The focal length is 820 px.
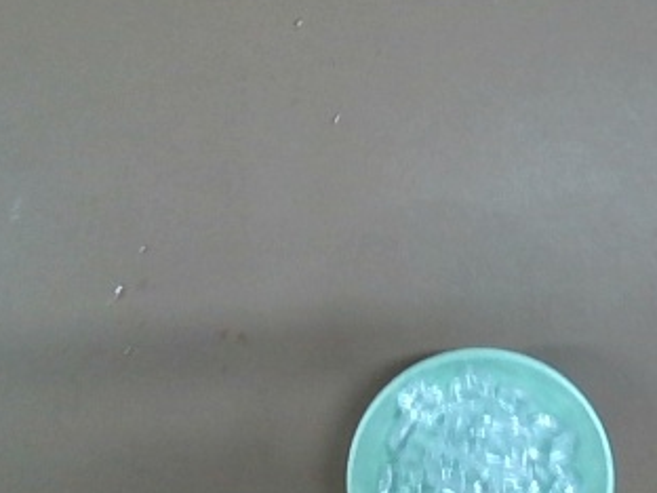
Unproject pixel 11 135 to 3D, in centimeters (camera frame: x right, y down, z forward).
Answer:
(-16.8, -5.8, 48.3)

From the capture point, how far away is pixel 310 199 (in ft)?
1.500

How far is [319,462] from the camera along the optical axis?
0.455 meters

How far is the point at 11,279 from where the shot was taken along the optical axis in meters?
0.483

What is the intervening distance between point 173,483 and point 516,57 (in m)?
0.303

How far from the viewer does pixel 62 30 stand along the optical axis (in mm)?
479

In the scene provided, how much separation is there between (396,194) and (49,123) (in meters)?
0.192

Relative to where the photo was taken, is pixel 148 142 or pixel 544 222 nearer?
pixel 544 222

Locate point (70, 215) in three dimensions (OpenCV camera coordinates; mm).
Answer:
(-138, -15, 478)

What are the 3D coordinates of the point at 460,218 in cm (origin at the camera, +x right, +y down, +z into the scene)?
(7.2, -1.5, 44.4)

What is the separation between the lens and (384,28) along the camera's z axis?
451 millimetres

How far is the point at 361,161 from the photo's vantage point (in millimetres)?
453

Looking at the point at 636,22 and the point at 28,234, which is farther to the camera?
the point at 28,234

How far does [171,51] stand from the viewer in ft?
1.540

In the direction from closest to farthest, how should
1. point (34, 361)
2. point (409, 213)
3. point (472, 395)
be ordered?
point (472, 395) → point (409, 213) → point (34, 361)

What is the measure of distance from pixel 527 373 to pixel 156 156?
23.2 cm

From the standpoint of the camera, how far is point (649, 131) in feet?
1.404

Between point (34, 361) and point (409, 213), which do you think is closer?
point (409, 213)

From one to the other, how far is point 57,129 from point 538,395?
0.295 metres

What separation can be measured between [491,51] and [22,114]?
256mm

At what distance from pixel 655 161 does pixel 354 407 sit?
8.40 inches

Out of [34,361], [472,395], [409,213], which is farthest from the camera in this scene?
[34,361]

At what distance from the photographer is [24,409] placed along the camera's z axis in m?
0.482
